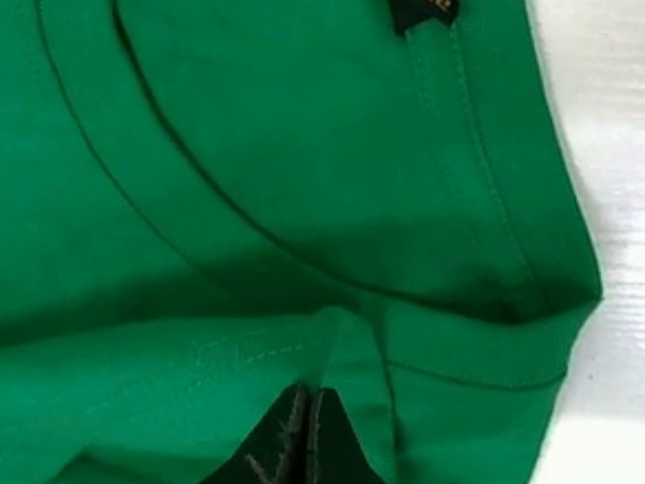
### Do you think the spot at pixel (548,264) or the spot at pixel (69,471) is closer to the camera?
The spot at pixel (548,264).

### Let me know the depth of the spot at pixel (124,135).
Roughly 0.205 meters.

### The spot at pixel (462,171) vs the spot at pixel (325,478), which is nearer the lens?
The spot at pixel (325,478).

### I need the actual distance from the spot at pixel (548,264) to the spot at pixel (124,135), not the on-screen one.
Roughly 0.103 meters.

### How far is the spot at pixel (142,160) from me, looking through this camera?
Roughly 0.207 meters.

